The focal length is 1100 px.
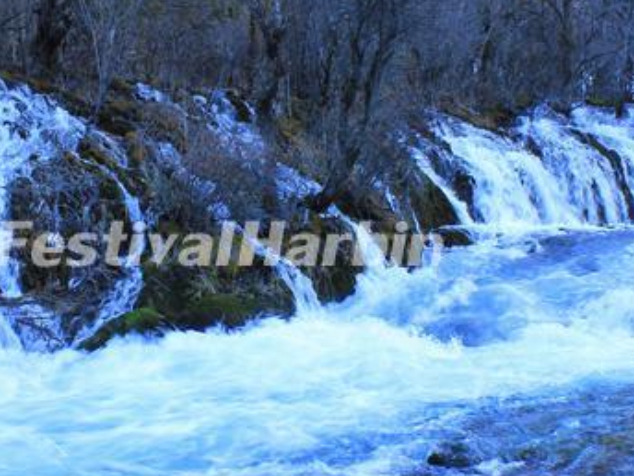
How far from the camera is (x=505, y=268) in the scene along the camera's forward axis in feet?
46.5

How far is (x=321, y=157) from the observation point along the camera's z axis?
14192mm

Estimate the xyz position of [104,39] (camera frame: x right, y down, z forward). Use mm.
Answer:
(-2887, -2697, 14798)

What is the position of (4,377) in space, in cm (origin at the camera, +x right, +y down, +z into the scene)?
(-277, 124, 958)

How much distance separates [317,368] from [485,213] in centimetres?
760

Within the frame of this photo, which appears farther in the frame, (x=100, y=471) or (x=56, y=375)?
(x=56, y=375)

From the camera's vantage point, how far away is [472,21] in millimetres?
20773

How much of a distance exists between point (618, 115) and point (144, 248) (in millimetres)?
12751

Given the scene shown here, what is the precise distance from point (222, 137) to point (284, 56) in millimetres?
4023

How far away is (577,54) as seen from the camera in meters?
23.8

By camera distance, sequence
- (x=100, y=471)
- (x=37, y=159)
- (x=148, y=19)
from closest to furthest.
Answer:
(x=100, y=471)
(x=37, y=159)
(x=148, y=19)

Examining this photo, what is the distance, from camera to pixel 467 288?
42.7 feet

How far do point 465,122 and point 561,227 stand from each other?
2.88 meters

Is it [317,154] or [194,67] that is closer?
[317,154]

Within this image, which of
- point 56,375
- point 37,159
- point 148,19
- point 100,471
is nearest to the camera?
point 100,471

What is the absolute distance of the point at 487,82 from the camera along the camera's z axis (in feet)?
73.3

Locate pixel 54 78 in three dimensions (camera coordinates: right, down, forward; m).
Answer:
(-3.75, -2.29, 15.50)

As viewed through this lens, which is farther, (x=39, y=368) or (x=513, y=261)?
(x=513, y=261)

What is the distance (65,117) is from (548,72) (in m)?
12.7

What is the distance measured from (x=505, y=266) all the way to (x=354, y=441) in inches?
263

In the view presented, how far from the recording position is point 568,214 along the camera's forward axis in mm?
18166

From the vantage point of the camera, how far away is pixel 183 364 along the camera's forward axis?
33.2 feet

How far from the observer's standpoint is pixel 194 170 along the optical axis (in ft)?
40.9
